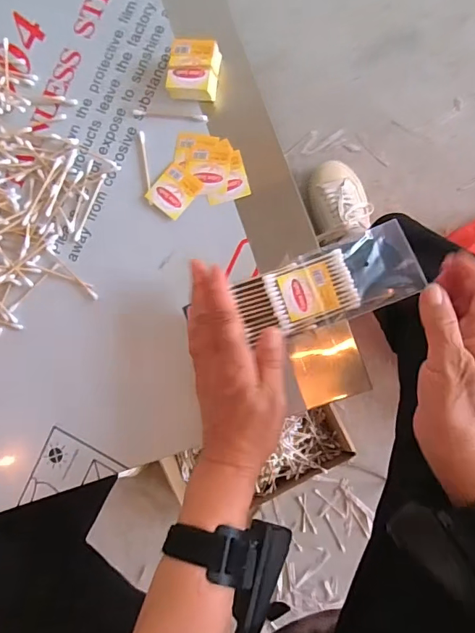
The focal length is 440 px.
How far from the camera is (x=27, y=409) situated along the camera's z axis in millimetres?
414

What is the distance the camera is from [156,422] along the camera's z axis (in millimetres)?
393

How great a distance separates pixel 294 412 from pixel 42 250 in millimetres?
499

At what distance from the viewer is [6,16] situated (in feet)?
1.442

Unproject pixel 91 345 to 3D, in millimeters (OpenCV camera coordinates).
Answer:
(-136, 27, 407)

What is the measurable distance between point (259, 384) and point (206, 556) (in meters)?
0.121

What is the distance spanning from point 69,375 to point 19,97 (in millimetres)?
277

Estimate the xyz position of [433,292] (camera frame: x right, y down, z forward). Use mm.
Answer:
(135, -17, 301)

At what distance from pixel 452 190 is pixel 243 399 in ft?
2.236

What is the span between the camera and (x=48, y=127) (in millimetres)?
427

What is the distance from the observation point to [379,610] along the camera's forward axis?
344 mm

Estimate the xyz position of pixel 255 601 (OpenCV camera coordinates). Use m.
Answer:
(0.013, 0.208, 0.318)

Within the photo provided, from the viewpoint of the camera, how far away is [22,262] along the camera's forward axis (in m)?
0.418

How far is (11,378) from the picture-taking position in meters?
0.418

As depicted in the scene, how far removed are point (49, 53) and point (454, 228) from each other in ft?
2.283

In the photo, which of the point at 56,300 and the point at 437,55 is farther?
the point at 437,55

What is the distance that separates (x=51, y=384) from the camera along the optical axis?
0.414 metres

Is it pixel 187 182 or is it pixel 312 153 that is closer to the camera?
pixel 187 182

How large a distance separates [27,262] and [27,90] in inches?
6.76

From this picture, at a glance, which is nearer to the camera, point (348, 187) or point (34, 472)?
point (34, 472)

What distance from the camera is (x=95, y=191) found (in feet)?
1.365

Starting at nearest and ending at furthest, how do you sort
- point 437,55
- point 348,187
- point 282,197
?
point 282,197, point 348,187, point 437,55

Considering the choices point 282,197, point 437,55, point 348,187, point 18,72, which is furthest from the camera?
point 437,55
